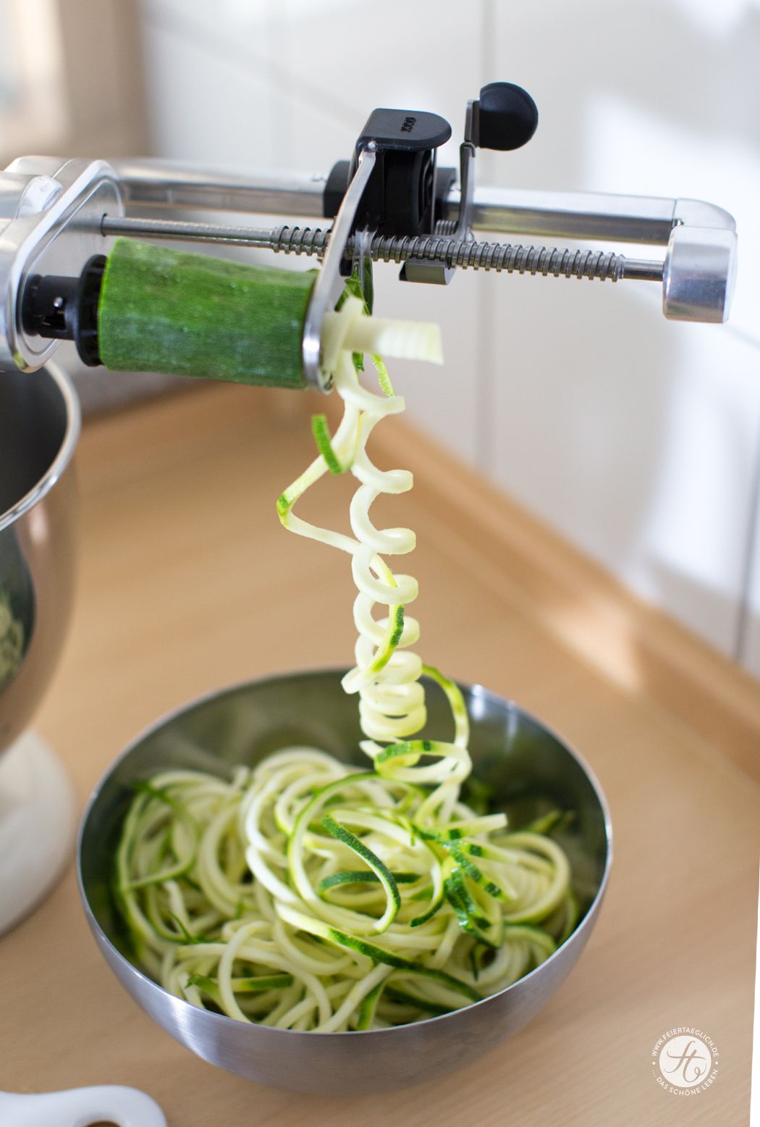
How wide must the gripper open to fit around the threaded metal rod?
roughly 0.8 cm
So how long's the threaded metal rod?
Around 20.2 cm long.
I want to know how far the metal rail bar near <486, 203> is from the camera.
The depth is 65.6 cm.
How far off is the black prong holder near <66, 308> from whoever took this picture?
It's roughly 58.0 cm from the lens.
